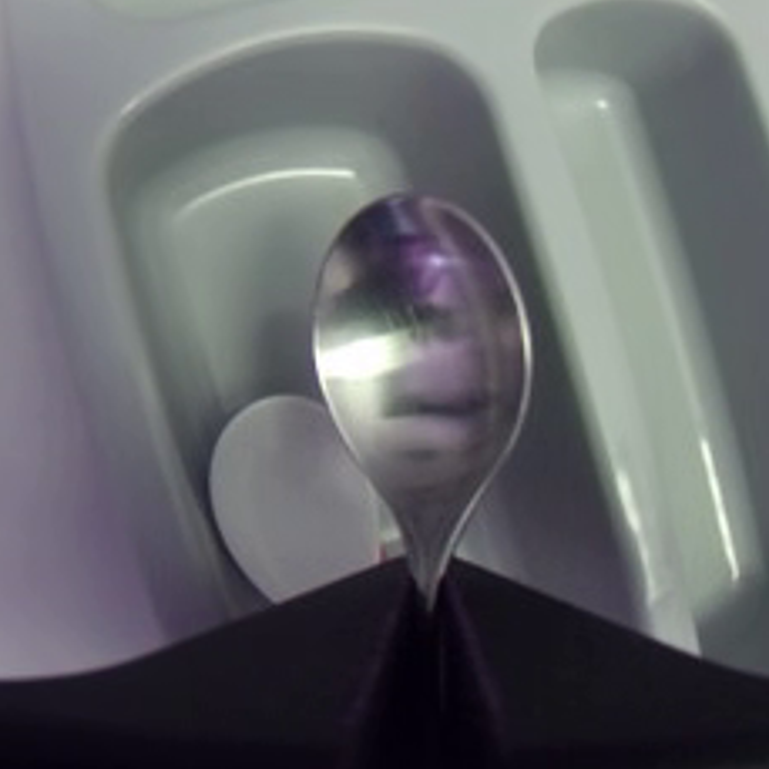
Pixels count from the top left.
The spoon at <424, 404> measures 1 in across.
Looking through the camera, the spoon at <424, 404> is about 4 in away.
